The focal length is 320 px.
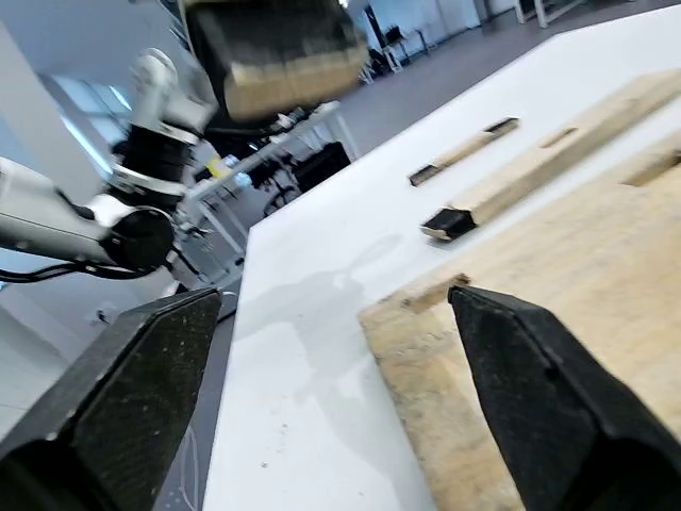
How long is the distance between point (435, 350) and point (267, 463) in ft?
0.439

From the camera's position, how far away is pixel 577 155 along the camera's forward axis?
26.4cm

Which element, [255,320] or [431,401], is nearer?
[431,401]

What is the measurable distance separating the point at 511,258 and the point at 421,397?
10.3cm

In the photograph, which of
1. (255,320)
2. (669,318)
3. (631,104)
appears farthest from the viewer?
(255,320)

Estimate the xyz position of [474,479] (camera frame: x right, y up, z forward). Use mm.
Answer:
(51, -75, 120)

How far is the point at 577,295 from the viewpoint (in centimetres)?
15.5

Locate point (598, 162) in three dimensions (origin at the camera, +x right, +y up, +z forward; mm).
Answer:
(209, 91, 257)

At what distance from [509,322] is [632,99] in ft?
1.053

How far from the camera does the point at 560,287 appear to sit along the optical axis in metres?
0.164

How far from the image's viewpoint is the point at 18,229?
267 millimetres

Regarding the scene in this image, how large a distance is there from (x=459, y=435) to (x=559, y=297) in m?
0.085

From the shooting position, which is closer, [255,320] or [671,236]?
[671,236]

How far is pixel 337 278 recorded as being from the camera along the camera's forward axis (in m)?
0.348

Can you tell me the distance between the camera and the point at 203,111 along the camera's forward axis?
0.971 ft

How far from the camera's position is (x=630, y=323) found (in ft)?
0.436

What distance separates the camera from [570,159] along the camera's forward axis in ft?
0.866

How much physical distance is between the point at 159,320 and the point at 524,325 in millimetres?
75

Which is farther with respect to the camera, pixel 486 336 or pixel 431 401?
pixel 431 401

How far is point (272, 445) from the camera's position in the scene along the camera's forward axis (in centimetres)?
22.1

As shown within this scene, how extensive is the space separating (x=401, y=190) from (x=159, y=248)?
30.4 cm

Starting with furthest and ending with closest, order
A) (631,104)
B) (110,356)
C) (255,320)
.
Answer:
(255,320)
(631,104)
(110,356)

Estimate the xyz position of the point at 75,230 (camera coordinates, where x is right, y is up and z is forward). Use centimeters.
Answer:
(-24.0, 4.2, 29.7)
